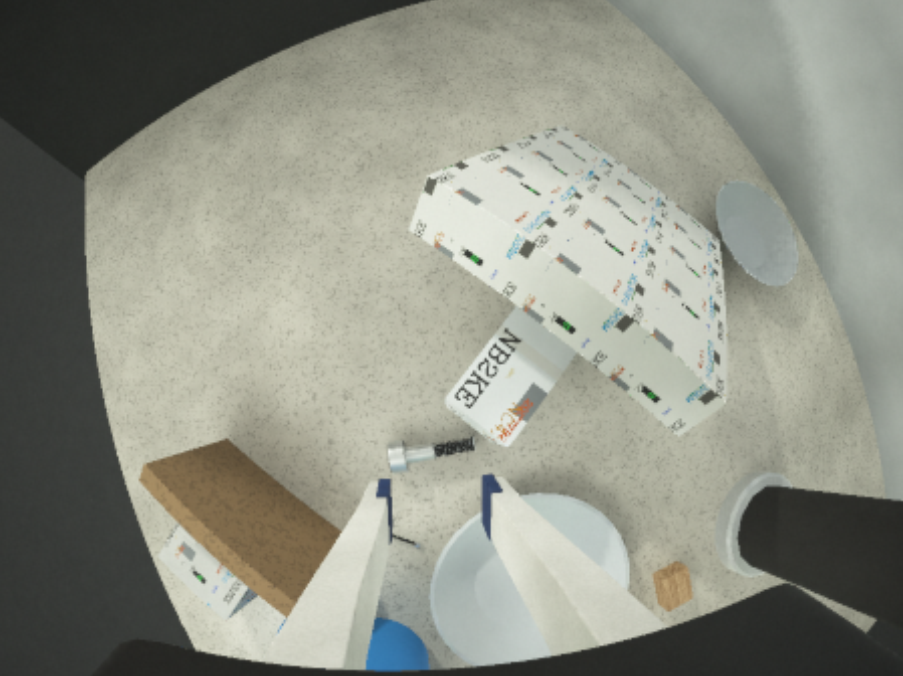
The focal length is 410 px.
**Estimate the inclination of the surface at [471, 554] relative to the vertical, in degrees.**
56°

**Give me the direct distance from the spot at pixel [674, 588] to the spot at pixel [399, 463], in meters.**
0.233 m

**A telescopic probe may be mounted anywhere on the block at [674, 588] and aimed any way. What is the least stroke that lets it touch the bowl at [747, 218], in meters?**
0.238 m

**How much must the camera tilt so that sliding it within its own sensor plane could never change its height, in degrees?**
13°

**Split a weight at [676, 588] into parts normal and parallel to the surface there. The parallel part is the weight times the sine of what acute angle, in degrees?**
1°

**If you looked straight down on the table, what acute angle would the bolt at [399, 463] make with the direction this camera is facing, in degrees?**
78°

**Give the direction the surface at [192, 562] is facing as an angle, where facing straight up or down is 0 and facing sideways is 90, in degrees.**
0°

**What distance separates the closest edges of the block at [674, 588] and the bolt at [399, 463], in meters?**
0.178 m

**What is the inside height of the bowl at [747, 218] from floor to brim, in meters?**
0.024 m

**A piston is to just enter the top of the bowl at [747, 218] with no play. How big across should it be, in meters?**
0.103 m

